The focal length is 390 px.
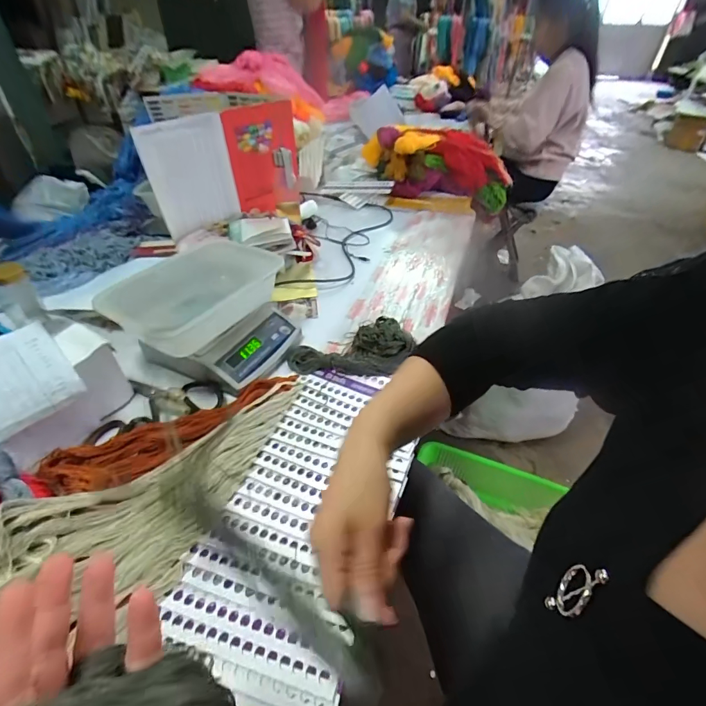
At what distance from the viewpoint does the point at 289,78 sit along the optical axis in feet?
5.408

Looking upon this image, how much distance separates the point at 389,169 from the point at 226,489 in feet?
4.390

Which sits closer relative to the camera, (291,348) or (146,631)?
(146,631)

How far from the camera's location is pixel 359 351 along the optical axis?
2.374 feet

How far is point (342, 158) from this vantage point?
1.649 meters

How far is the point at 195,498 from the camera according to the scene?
488mm

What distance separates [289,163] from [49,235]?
648 millimetres

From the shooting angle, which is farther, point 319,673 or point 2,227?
point 2,227

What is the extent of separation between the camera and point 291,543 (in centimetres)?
46.1

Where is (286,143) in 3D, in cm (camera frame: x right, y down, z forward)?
(-26.9, -84.8, 158.0)

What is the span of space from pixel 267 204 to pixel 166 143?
0.388 metres

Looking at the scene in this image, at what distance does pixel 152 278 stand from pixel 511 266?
2412mm

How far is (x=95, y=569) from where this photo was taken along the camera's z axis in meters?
0.203

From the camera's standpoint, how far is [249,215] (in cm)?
105.6

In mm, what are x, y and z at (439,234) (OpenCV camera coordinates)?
(258, -351, 1157)

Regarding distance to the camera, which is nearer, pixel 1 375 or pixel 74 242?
pixel 1 375

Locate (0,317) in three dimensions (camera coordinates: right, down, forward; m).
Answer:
(-0.736, -0.074, 0.814)

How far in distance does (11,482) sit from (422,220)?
1188 millimetres

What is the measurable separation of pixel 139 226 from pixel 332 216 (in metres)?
0.575

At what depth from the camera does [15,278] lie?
707 mm

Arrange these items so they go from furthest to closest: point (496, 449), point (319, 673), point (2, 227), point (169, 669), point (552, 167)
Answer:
point (552, 167) → point (496, 449) → point (2, 227) → point (319, 673) → point (169, 669)

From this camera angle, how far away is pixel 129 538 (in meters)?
0.444

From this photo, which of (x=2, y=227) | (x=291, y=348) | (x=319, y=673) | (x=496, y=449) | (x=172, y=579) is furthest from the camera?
(x=496, y=449)
